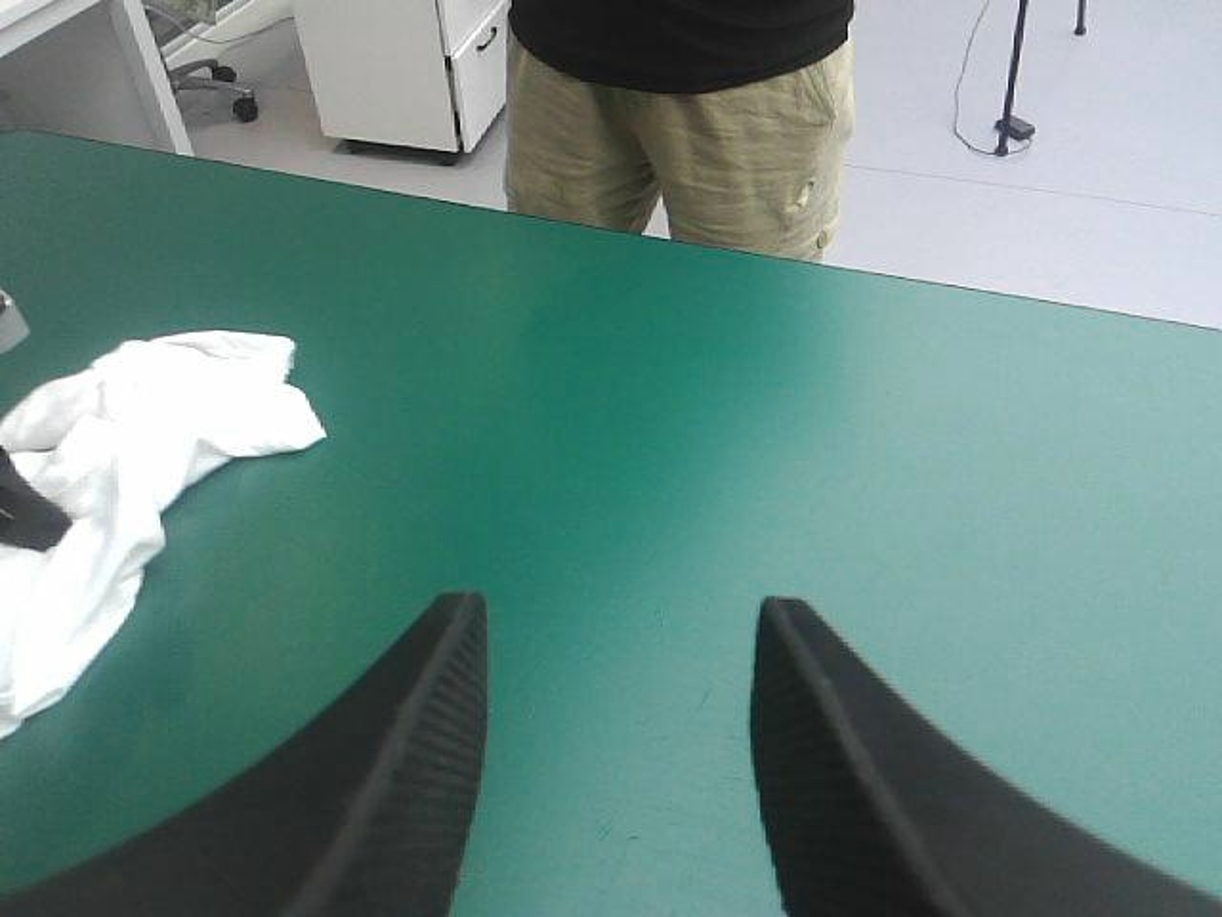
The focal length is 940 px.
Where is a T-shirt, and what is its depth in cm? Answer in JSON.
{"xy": [659, 46], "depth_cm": 87.9}
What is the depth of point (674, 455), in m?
0.613
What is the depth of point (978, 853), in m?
0.067
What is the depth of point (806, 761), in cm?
9.5
